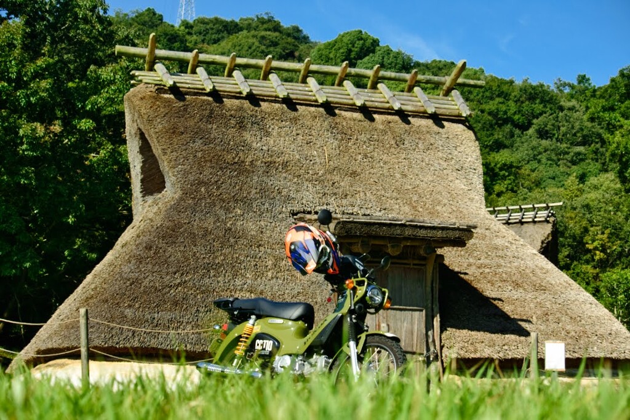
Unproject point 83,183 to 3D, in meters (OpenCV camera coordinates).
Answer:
(-4.85, -0.56, 15.96)

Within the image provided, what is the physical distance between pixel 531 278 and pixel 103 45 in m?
15.3

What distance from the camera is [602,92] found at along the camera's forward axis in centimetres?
3300

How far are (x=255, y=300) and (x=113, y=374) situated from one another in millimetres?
3793

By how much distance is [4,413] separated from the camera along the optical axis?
2.76 meters

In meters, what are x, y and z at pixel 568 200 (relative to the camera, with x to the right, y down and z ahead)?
(11.89, -0.46, 35.72)

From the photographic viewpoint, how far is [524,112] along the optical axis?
1916 inches

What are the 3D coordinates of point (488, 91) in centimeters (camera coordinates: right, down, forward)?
(1120, -762, 4903)

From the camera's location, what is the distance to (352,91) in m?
12.8

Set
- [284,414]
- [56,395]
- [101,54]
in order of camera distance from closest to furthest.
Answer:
1. [284,414]
2. [56,395]
3. [101,54]

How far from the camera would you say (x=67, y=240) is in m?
15.6

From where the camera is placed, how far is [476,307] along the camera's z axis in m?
10.2

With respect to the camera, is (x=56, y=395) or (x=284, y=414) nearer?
(x=284, y=414)

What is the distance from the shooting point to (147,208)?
10648 mm

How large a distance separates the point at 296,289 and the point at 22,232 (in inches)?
277

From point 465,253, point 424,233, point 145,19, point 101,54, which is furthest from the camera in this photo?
point 145,19

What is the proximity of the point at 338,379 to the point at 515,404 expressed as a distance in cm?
216

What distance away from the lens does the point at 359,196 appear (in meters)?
11.1

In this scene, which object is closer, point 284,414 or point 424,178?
point 284,414

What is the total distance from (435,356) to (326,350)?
10.2 ft

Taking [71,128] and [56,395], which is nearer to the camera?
[56,395]

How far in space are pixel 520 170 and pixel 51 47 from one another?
96.1 feet

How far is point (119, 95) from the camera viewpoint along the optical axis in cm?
1775
